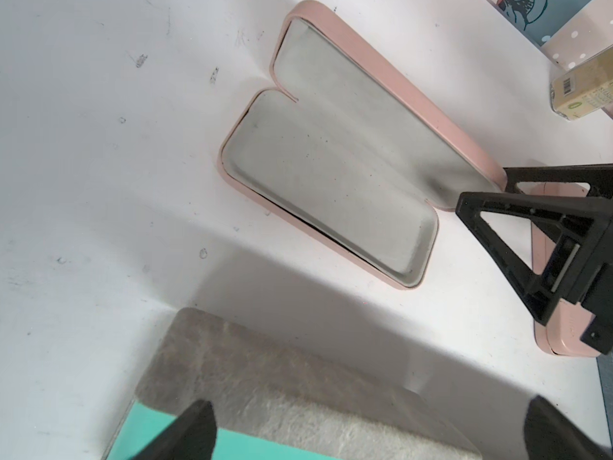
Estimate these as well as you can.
closer: pixel [432, 299] or pixel [587, 292]: Pixel [587, 292]
which farther pixel [333, 58] or pixel [384, 362]: Pixel [384, 362]
pixel [587, 292] ↔ pixel [432, 299] distance: 13.2 cm
